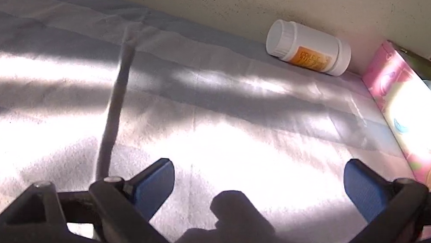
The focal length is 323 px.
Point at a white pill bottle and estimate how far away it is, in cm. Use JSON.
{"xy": [309, 54], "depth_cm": 38.8}
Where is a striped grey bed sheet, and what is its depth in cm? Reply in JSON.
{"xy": [50, 79], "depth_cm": 20.7}
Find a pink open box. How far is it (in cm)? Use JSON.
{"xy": [430, 122], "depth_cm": 30.0}
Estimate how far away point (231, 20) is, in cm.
40.9
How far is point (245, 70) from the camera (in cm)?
33.8
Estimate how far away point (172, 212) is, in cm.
16.7
